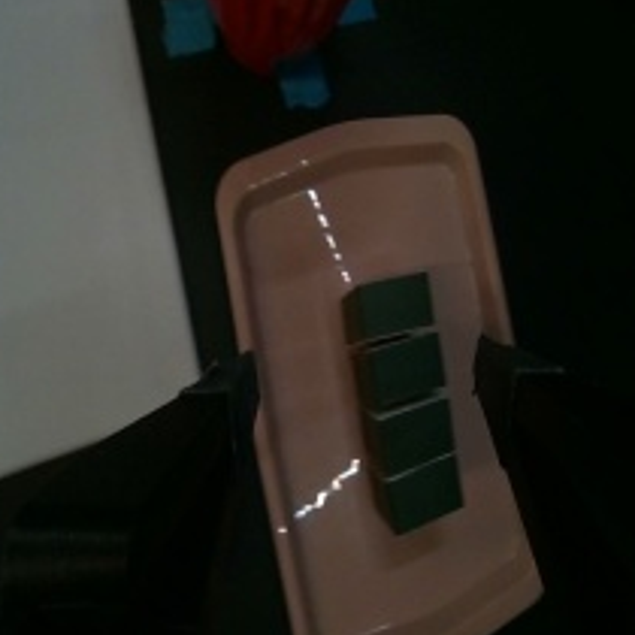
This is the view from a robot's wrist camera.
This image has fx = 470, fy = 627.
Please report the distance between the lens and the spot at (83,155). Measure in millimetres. 244mm
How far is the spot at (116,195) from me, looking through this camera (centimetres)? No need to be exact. 25cm
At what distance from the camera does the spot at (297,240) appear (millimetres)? 263mm
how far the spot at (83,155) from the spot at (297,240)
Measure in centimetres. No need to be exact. 11cm
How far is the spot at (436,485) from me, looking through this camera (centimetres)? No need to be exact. 23cm
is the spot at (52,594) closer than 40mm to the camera nope
